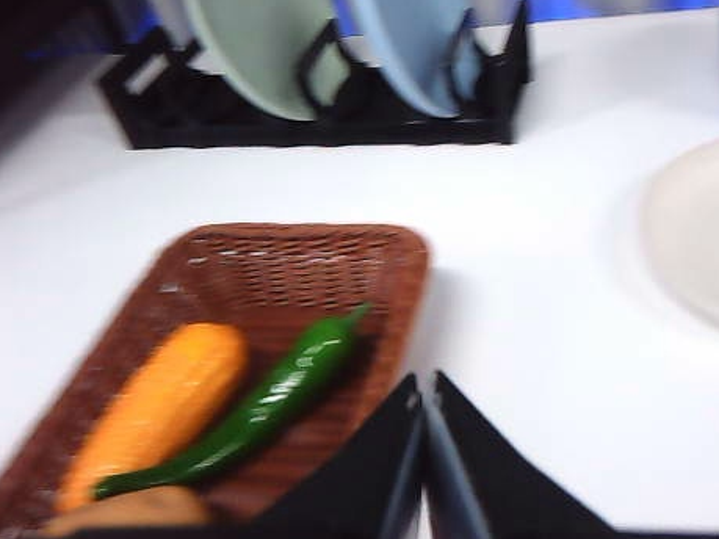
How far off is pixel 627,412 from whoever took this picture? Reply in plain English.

Pixel 627,412 lies at roughly 39.3 cm from the camera.

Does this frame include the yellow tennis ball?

No

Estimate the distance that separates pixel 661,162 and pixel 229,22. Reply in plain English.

The actual distance between pixel 661,162 and pixel 229,22 is close to 38.3 cm.

